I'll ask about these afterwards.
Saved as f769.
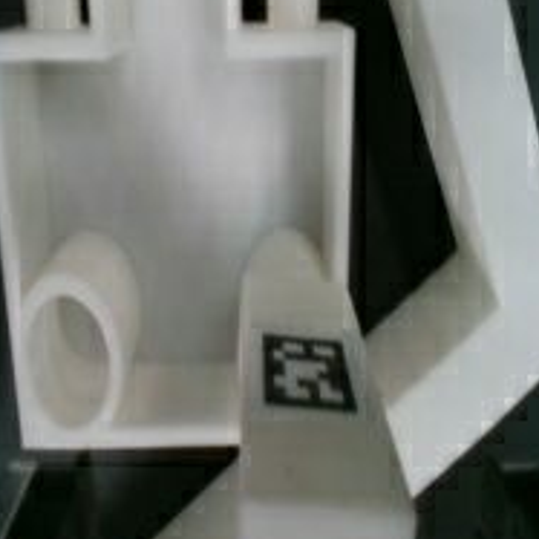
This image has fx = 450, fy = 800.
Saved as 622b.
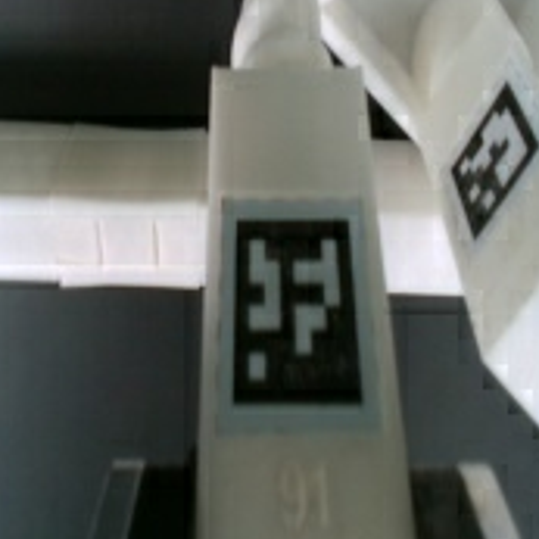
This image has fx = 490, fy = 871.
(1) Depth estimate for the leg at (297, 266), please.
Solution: The camera is 7.5 centimetres from the leg at (297, 266).
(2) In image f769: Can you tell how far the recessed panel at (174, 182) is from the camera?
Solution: 15.6 centimetres, roughly.
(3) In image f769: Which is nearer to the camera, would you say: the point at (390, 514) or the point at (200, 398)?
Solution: Should be the point at (390, 514).
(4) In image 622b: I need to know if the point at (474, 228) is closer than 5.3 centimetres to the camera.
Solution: No.
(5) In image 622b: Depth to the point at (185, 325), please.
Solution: Estimated at 22.6 centimetres.
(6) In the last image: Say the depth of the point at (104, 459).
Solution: Around 25.5 centimetres.
